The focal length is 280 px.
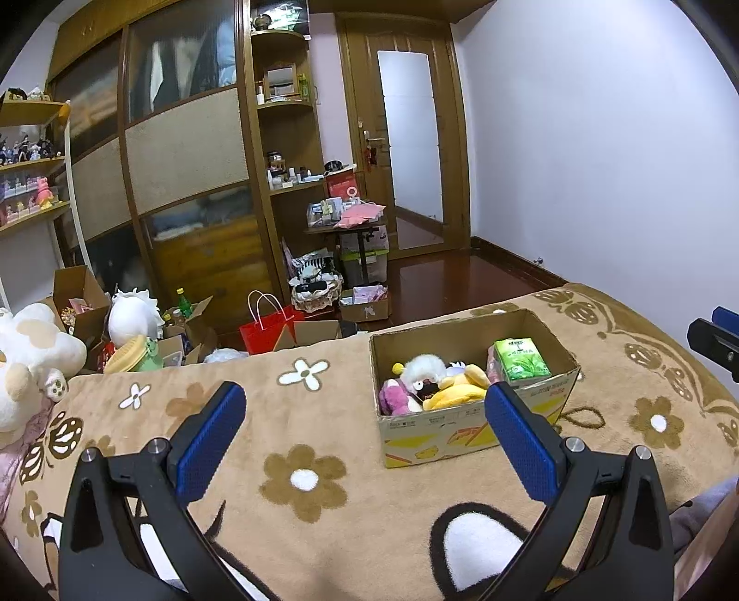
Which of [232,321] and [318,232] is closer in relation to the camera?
[318,232]

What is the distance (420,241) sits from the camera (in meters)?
2.251

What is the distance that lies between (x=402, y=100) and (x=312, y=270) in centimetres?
145.5

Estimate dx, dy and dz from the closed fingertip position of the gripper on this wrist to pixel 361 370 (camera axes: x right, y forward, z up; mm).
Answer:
(-8, 358, -83)

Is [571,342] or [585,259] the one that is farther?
[585,259]

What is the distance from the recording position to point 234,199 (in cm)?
126.5

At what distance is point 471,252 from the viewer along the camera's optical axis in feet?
7.446

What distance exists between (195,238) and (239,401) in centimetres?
150.9

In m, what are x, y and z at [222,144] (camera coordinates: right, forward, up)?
(-0.660, 1.050, 0.725)

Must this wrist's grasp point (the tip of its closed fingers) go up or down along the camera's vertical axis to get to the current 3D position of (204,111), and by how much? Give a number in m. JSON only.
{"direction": "up", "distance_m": 0.926}

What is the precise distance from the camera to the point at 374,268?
172.9cm

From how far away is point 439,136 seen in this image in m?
1.850

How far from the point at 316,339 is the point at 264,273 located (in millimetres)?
628

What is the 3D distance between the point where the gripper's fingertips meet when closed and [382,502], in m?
0.238

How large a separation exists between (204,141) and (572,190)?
1893 mm

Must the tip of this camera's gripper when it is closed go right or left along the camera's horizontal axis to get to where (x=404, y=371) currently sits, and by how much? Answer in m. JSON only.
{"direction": "right", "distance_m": 0.051}

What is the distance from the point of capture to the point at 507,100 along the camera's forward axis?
1.365m

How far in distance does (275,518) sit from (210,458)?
276mm

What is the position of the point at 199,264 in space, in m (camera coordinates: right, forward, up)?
(-0.896, 1.340, 0.202)

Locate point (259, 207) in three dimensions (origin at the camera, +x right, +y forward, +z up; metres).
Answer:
(-0.502, 1.228, 0.444)

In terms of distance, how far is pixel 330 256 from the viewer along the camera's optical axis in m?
1.610

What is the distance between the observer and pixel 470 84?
162.6cm

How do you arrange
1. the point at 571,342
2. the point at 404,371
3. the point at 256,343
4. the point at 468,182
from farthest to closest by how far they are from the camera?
the point at 468,182, the point at 256,343, the point at 571,342, the point at 404,371

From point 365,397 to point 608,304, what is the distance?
645mm

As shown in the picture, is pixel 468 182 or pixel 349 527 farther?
pixel 468 182

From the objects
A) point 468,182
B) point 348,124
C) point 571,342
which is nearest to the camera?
point 571,342

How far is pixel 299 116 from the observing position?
4.218 feet
